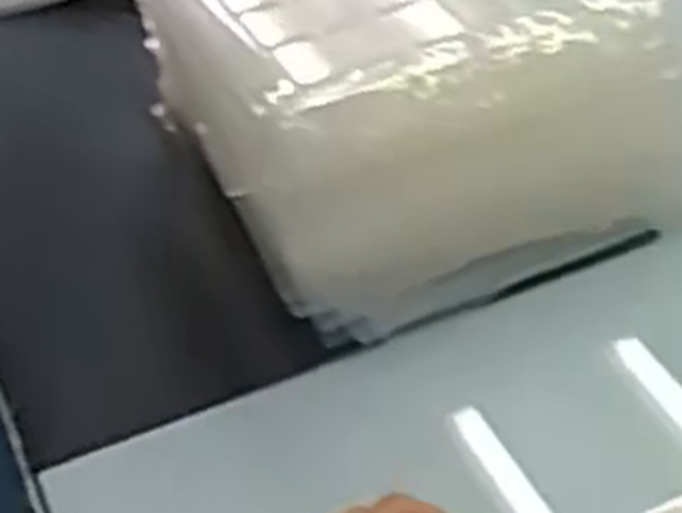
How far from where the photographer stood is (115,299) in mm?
848

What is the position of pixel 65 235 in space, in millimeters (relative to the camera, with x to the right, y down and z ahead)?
(-175, -14, 912)

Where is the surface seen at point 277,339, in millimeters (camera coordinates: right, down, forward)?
(-35, 47, 791)

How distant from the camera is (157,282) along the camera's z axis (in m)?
0.86

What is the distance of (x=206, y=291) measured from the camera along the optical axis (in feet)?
2.83

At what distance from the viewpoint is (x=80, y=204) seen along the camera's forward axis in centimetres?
93.7

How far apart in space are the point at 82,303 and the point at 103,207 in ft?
0.35

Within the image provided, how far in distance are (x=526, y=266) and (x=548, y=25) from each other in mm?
127

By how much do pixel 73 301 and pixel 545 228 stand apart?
29.8 centimetres

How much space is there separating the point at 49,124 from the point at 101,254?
0.14m

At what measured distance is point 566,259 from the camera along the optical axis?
0.73 m

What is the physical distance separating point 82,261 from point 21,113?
0.531 feet

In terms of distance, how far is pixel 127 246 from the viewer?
90.0 centimetres

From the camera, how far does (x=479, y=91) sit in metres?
0.69

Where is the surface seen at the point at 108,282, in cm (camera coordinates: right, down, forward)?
(-14.1, 1.6, 86.9)

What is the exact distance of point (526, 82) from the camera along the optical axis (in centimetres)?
68.3

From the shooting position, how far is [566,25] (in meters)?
0.68
